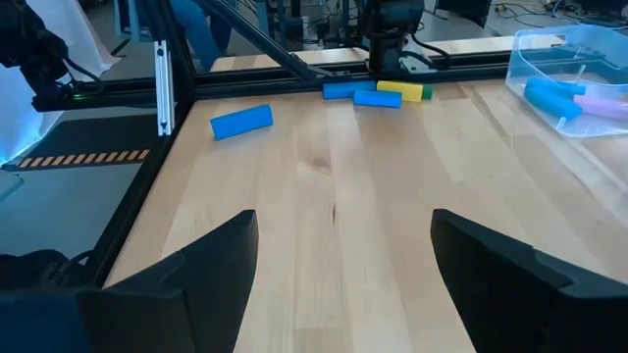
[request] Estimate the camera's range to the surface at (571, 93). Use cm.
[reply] 42.5 cm.
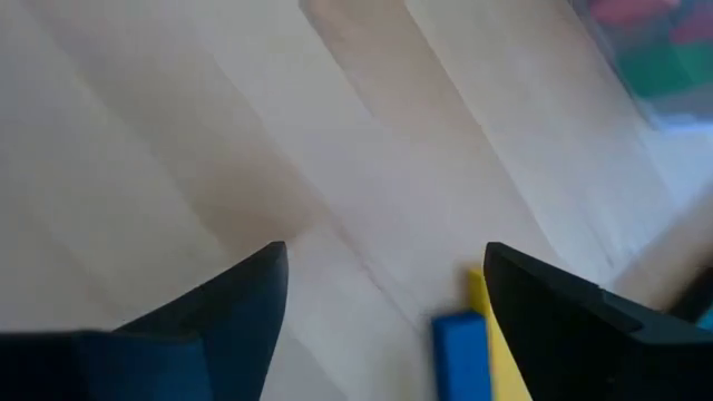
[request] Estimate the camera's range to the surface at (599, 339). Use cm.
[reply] 6.4 cm.
